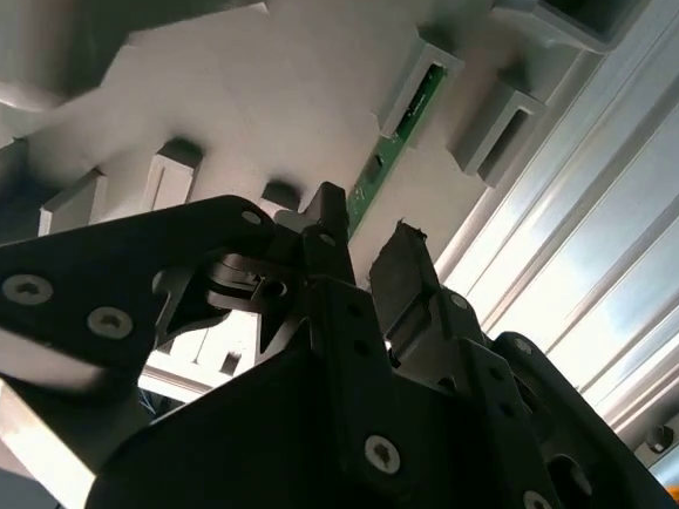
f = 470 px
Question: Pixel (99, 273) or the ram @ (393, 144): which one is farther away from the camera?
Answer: ram @ (393, 144)

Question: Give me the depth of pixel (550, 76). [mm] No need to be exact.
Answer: 184

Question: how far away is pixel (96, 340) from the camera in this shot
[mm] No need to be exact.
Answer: 66

